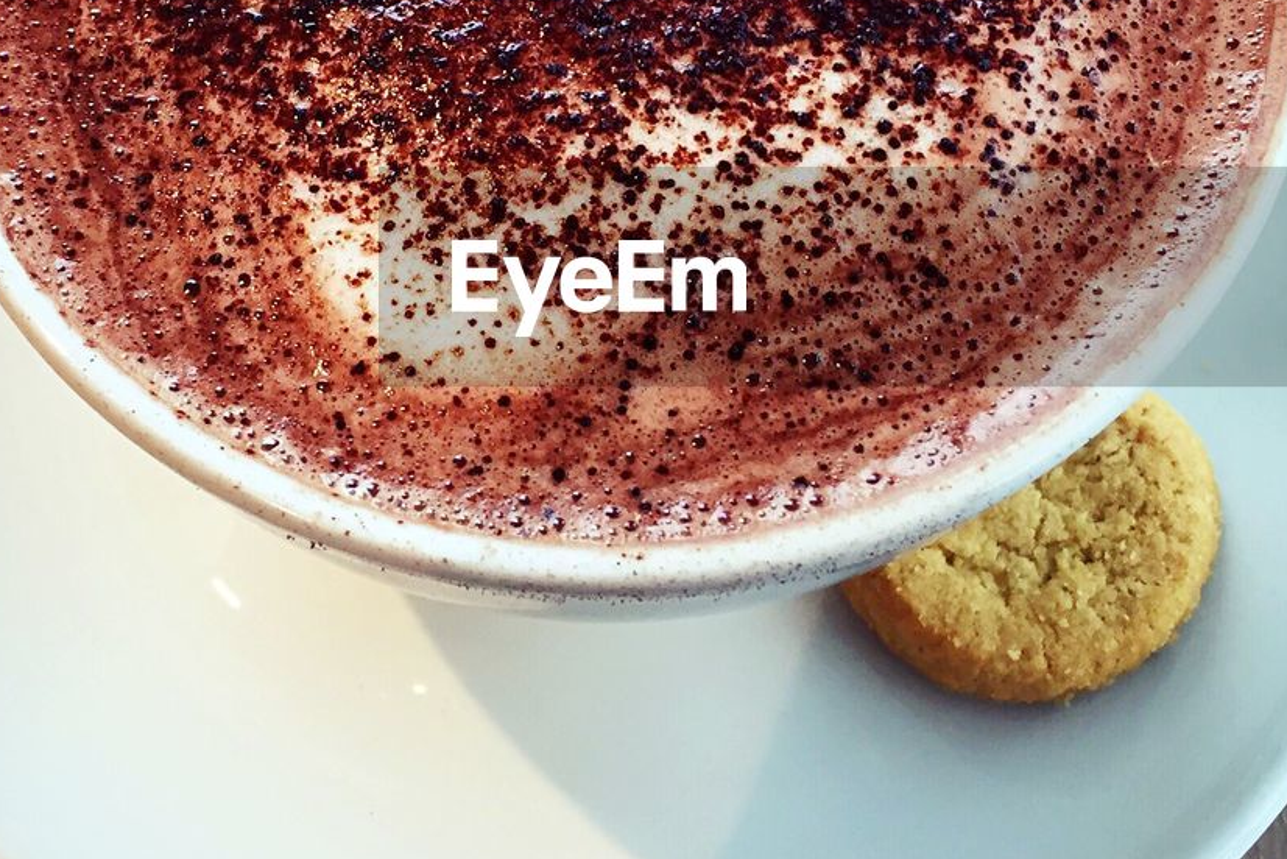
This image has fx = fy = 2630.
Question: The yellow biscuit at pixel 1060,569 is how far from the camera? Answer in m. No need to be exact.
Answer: The depth at the yellow biscuit at pixel 1060,569 is 0.24 m.

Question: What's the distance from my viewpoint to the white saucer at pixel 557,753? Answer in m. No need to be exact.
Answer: Along the camera's viewing axis, the white saucer at pixel 557,753 is 0.24 m out.

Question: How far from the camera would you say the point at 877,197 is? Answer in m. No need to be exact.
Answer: The point at 877,197 lies at roughly 0.21 m from the camera.

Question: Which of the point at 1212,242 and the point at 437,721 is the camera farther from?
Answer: As for the point at 1212,242 and the point at 437,721, the farther away is the point at 437,721.

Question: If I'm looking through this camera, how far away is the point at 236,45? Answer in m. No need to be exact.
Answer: From the look of it, the point at 236,45 is 0.21 m from the camera.

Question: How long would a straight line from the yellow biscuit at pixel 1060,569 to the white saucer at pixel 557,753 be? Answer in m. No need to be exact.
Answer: The direct distance between the yellow biscuit at pixel 1060,569 and the white saucer at pixel 557,753 works out to 0.05 m.

